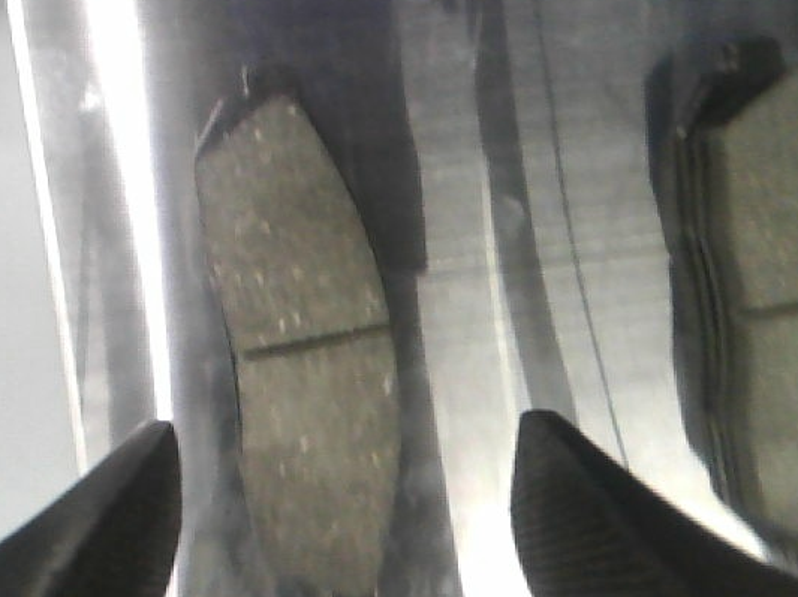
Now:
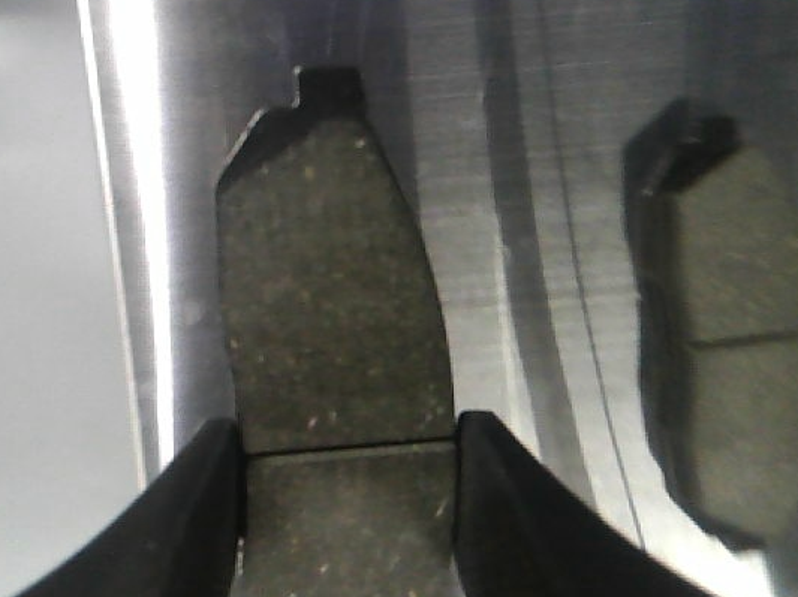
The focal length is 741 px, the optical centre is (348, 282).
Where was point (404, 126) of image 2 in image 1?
[386, 58]
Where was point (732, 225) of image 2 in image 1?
[786, 165]
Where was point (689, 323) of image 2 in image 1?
[738, 287]
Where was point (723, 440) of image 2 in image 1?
[785, 428]
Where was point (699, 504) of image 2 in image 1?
[759, 510]
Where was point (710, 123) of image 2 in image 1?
[751, 47]
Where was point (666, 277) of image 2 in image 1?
[709, 231]
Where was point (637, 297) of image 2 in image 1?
[668, 258]
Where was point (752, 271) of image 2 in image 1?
out of view
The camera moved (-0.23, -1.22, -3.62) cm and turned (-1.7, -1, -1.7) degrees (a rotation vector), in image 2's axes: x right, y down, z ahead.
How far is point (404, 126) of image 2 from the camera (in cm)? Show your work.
Same point in image 1: (386, 58)
Lens distortion: small
Corrected for the turn = (386, 58) rotated by (1.7, 1, 1.7) degrees = (406, 35)
Shift in y = 35 - 126 = -91 px
Pixels from centre = 35 - 282 = -247 px
Depth = (focal length * move down - pixels from centre * move ahead) / shift = (741 * (-1.22) - (-247) * (-3.62)) / (-91) = (-904.02 - 894.14) / (-91) = -1798.16 / (-91) = 19.8 cm
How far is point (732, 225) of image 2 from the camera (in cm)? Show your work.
Same point in image 1: (786, 165)
Lens distortion: small
Corrected for the turn = (786, 165) rotated by (1.7, 1, 1.7) degrees = (810, 154)
Shift in x = 810 - 732 = 78 px
Pixels from centre = 810 - 348 = 462 px
Depth = (focal length * move right - pixels from centre * move ahead) / shift = (741 * (-0.23) - 462 * (-3.62)) / 78 = (-170.43 - (-1672.44)) / 78 = 1502.01 / 78 = 19.3 cm
